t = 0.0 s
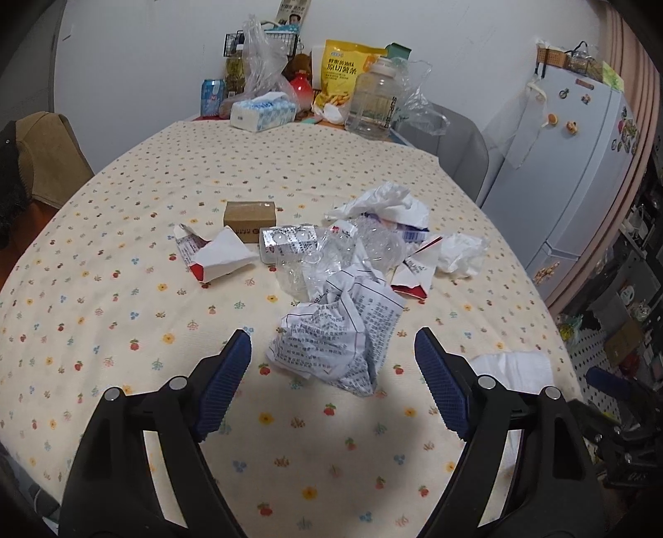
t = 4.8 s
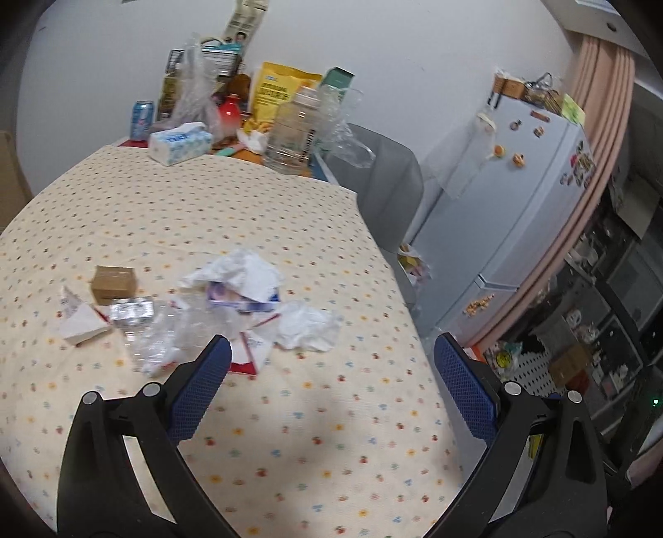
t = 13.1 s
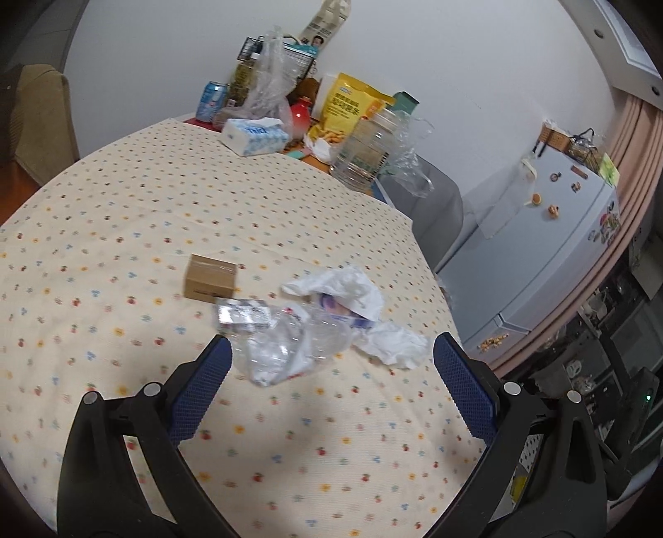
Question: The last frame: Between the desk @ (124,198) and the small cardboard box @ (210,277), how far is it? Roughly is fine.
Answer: Looks like 19 cm.

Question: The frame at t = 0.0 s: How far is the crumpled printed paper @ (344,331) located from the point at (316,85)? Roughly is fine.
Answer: The distance is about 94 cm.

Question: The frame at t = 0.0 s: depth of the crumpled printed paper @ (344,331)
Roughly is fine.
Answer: Somewhere near 12 cm.

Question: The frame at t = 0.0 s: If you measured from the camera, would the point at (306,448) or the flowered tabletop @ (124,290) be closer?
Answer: The nearer one is the point at (306,448).

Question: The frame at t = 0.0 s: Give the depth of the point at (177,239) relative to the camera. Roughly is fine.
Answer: Somewhere near 20 cm.

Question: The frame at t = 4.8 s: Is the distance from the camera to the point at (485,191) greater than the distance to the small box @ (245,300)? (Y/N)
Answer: Y

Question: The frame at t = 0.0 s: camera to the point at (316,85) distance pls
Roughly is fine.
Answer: 76 cm or so.

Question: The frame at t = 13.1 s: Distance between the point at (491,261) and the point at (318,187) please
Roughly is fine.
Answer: About 105 cm, straight-line.

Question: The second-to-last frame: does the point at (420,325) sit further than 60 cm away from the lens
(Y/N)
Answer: Y

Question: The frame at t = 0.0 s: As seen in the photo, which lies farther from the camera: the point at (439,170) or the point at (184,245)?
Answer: The point at (439,170), it's more distant.

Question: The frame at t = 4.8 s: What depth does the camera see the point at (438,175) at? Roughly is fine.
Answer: Approximately 119 cm.

